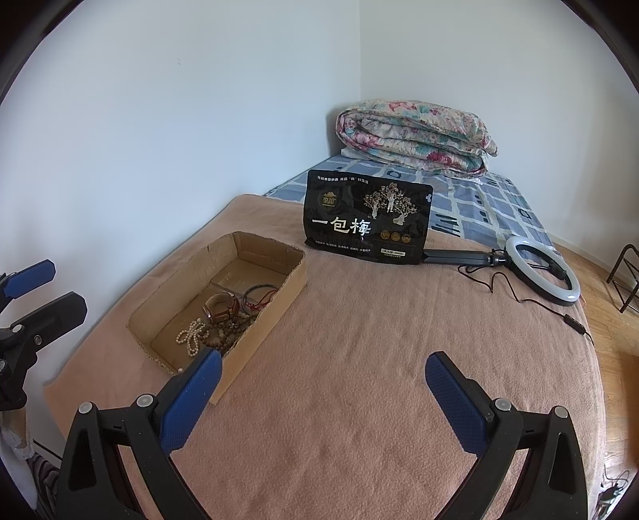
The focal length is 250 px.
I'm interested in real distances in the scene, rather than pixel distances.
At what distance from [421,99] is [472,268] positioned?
4.146 ft

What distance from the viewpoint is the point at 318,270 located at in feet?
1.444

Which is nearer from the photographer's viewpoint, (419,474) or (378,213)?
(419,474)

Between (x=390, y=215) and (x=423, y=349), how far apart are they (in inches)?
9.56

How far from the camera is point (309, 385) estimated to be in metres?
0.278

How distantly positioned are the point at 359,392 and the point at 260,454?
0.451 ft

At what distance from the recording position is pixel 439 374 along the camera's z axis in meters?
0.092

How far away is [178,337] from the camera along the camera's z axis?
31.5 cm

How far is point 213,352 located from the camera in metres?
0.100

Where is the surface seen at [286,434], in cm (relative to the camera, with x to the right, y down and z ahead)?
(-3.9, 17.3, 23.1)

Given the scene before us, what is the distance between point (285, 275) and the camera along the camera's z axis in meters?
0.424

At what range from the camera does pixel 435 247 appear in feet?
1.583

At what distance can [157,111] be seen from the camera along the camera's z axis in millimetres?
336

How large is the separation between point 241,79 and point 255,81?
2.54 inches

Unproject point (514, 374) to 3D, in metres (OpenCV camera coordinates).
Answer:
(0.282, 0.141, 0.257)

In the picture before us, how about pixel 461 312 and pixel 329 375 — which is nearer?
pixel 329 375

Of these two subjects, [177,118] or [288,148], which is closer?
[177,118]

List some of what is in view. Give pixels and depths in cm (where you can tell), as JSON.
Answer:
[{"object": "ring light", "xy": [544, 273]}, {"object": "black snack bag", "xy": [368, 218], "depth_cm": 44.0}]
